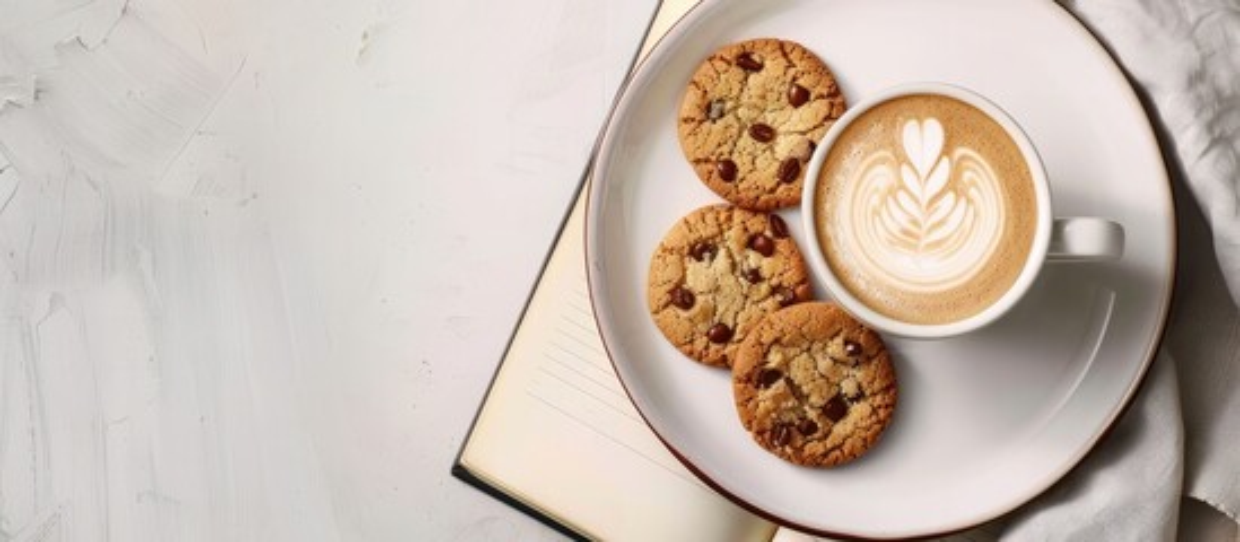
How far is the spot at pixel 319,441 beyond the white coffee cup seen at 936,213 as seen from the camera, in metres? Leave out the unit. 0.185
Estimate the camera's range to the cup handle. Measure in metres. Leave out the unit. 0.672
Quick one: depth of the spot at pixel 1238,114, in metres? Leave out the unit. 0.733
How much distance lies between the cup handle seen at 1085,240 and the chocolate chip cookie seen at 757,120, point to point, in metres? Leave out the unit. 0.153
Where along the depth axis is the chocolate chip cookie seen at 757,120, counting from the camera, in metres? Leave out the unit. 0.767
Tell me if the spot at pixel 972,366 is nearer to the camera than 0.5 metres. True or false? False.
Give me the depth of the spot at pixel 685,251. Measure in metres. Leave out the unit. 0.764
Based on this photo, what's the distance between the white coffee cup seen at 936,213 and the spot at pixel 972,366, in metres? Leave out the unit. 0.079
